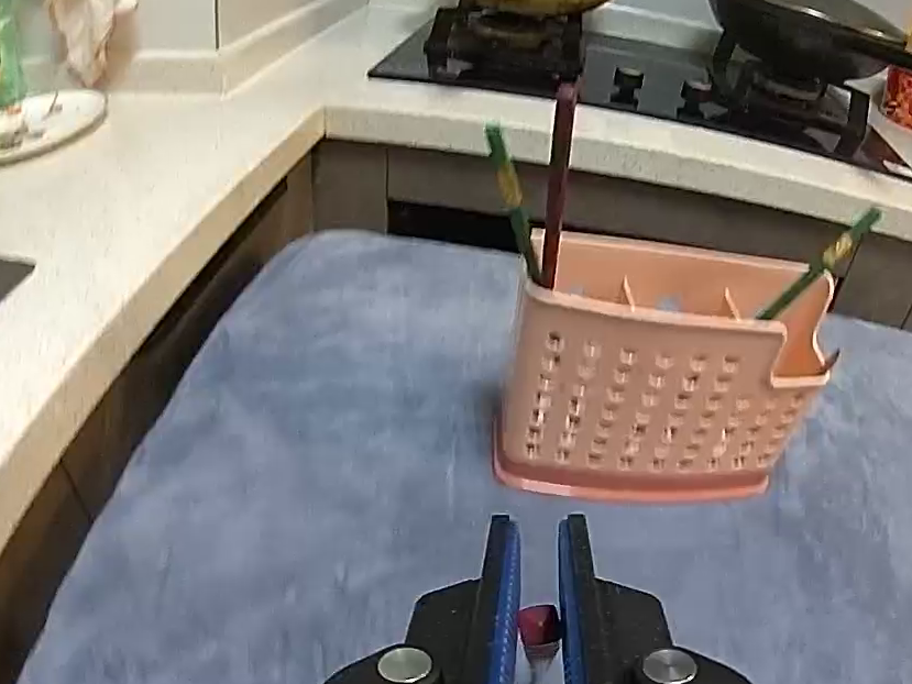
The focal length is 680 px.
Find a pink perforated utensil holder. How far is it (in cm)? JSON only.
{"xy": [643, 385], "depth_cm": 35.6}
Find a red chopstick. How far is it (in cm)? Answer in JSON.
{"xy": [550, 266], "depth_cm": 32.4}
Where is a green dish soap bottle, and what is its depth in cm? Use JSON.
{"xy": [0, 87], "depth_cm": 63.8}
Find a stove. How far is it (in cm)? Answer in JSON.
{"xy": [471, 47], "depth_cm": 89.1}
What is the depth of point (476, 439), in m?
0.436
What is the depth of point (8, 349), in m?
0.346
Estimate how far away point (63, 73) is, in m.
0.676
